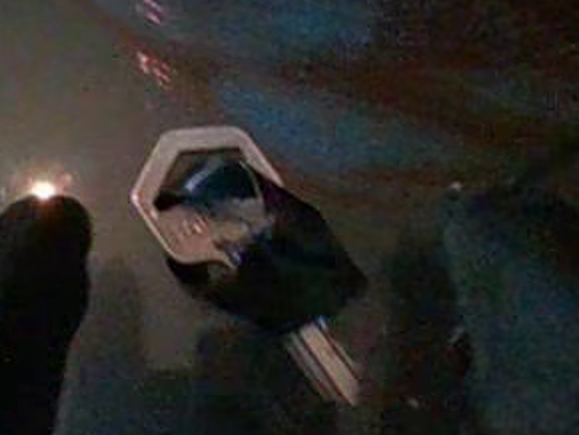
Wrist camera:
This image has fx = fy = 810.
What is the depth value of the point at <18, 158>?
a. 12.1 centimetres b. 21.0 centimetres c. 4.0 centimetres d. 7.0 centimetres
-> a.
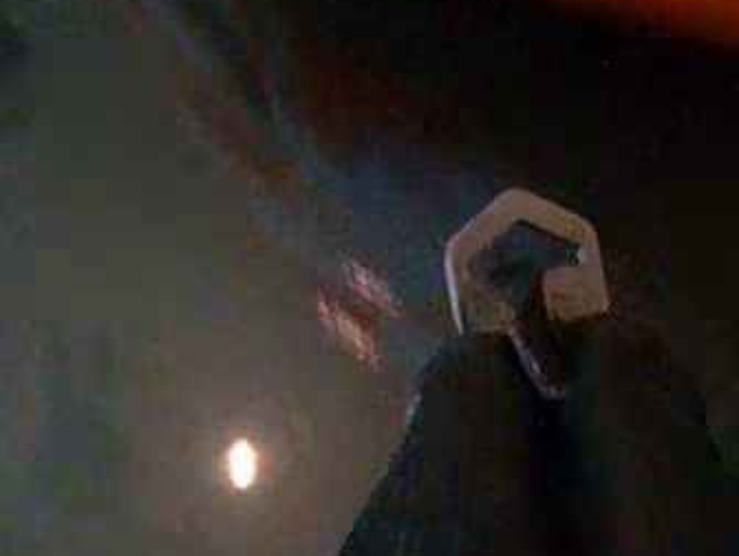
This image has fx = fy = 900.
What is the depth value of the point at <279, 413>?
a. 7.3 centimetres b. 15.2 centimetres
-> b.
